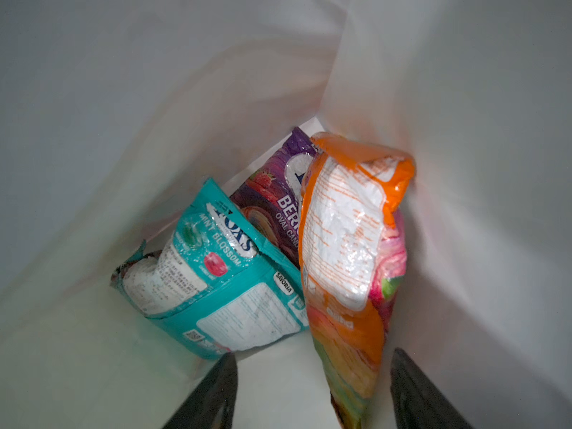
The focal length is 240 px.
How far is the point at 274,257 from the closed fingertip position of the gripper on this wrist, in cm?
6.6

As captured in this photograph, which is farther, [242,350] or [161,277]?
[242,350]

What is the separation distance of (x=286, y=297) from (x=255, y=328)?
34mm

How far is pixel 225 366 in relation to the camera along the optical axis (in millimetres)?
83

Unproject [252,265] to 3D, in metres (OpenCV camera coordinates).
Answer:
(-0.020, 0.030, 0.150)

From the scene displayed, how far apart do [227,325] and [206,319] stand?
15 mm

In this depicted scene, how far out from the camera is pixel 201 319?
0.168 m

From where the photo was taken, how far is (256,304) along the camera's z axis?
0.530 feet

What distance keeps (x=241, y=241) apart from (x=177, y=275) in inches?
1.85

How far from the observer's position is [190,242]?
6.04 inches

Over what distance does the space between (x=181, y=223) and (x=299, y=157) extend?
0.319 feet

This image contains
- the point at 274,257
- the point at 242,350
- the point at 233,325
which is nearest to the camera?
the point at 274,257

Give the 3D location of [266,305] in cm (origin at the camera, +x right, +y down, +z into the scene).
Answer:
(-1.2, 5.8, 16.2)

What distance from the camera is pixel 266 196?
187 millimetres

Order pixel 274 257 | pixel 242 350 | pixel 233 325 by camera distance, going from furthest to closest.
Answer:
pixel 242 350 > pixel 233 325 > pixel 274 257

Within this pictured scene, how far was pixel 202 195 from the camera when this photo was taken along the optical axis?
0.507 ft

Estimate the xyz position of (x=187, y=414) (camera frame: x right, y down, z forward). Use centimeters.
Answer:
(-2.6, 5.0, 6.5)

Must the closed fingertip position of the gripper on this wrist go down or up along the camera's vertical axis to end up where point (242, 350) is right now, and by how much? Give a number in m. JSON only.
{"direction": "down", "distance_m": 0.047}

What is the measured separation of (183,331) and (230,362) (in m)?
0.110

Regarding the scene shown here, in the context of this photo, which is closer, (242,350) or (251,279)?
(251,279)

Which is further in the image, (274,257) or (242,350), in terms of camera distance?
(242,350)

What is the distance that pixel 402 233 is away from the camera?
91mm

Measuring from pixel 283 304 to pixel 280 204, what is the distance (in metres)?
0.068

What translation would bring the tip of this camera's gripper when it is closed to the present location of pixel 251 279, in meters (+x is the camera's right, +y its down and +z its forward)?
(-0.029, -0.016, 0.062)

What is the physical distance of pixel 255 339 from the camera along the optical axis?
6.96 inches

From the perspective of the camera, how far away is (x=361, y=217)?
3.77 inches
